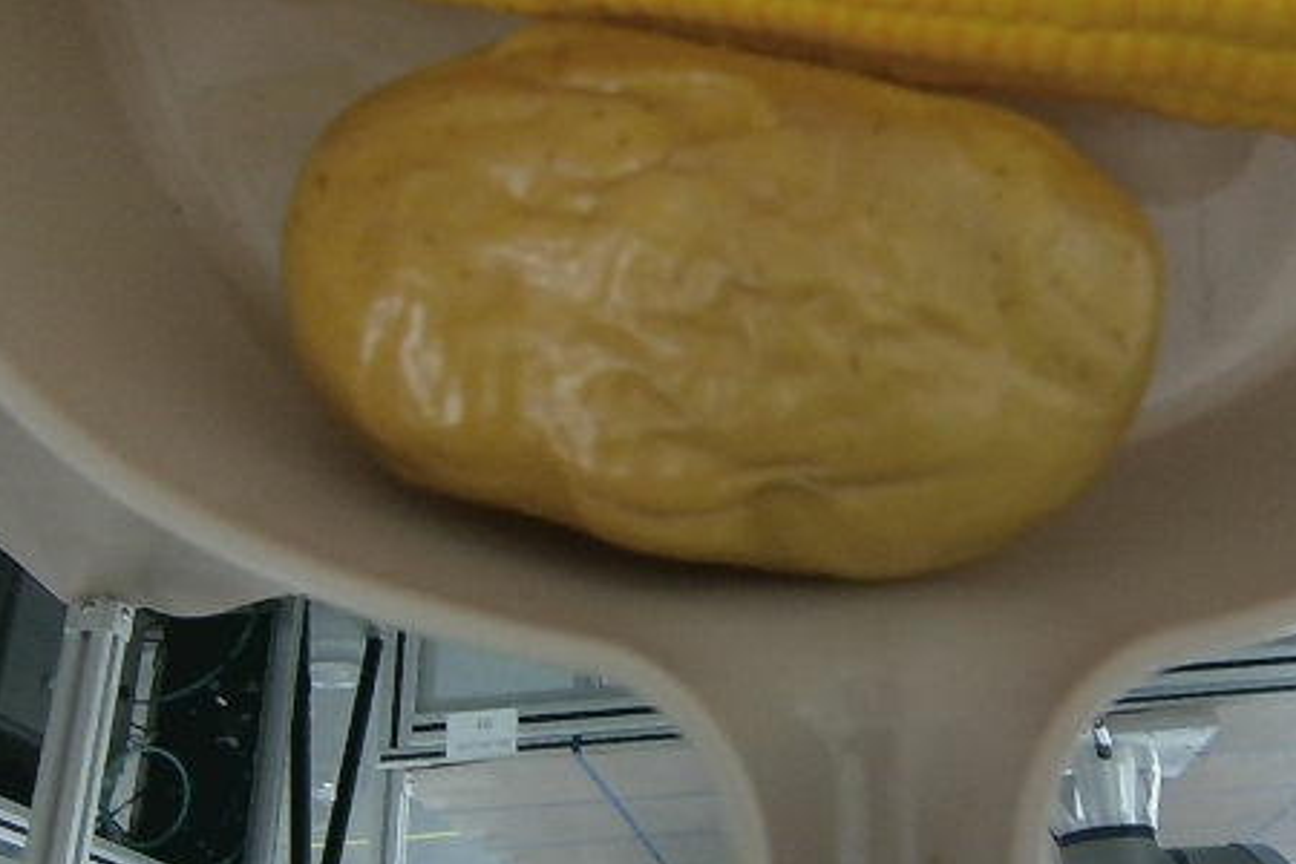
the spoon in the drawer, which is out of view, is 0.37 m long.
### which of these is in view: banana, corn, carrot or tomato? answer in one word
corn

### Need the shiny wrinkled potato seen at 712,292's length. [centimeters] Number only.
8.0

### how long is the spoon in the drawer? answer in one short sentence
the spoon in the drawer is 0.37 m long.

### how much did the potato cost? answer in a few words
can't tell from the photo

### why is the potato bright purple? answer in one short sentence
the potato isn't purple, it's a yellowish brown.

